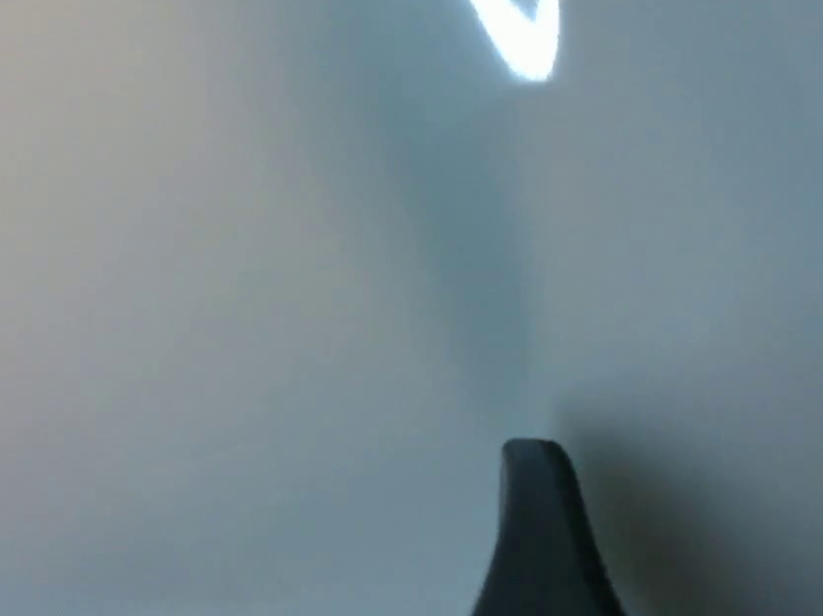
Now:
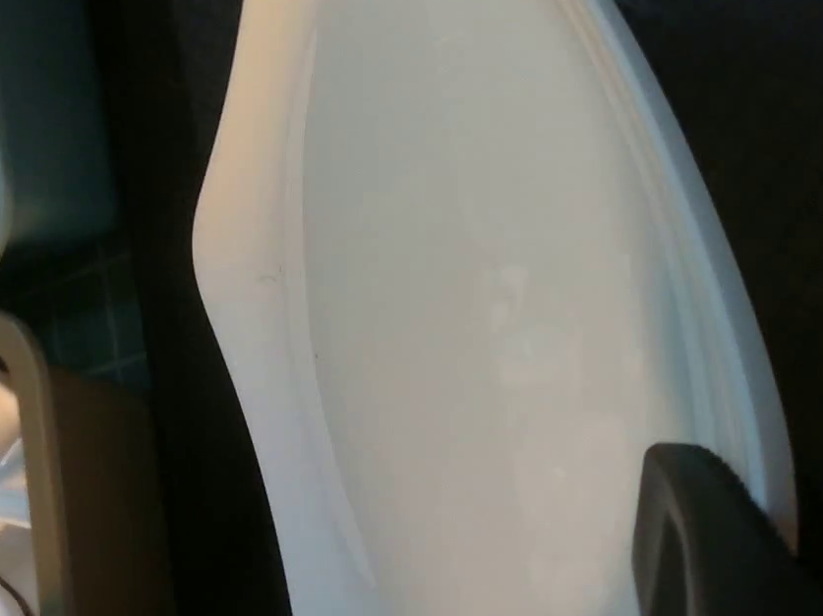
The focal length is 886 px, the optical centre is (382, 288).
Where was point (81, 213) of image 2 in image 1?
out of view
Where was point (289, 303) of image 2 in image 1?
out of view
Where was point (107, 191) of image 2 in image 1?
out of view
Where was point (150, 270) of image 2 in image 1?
out of view
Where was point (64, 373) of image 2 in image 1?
out of view
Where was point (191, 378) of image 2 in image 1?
out of view
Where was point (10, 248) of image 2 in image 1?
out of view
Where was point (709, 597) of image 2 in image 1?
on the gripper
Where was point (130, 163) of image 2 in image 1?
out of view
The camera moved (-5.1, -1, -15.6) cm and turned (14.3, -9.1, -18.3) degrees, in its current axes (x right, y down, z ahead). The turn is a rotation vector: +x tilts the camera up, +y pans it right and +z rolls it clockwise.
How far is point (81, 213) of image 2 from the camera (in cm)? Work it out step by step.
Match in image 1: out of view, so can't triangulate
Depth ≈ 37.2 cm
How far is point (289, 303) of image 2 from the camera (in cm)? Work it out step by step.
Match in image 1: out of view, so can't triangulate
Depth ≈ 25.4 cm
